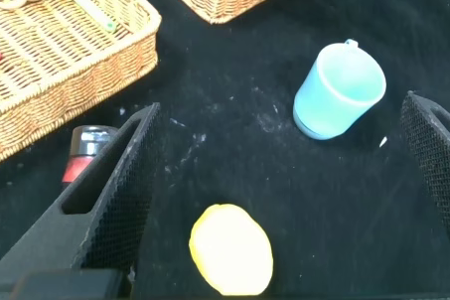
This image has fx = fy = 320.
Q1. Of the yellow lemon and the light blue cup, which lies nearer to the camera?
A1. yellow lemon

Q2. What size is the light blue cup along its longest edge? Measure in millimetres. Digits only.
A2. 114

Q3. width of the light blue cup? Measure in millimetres. Digits only.
A3. 70

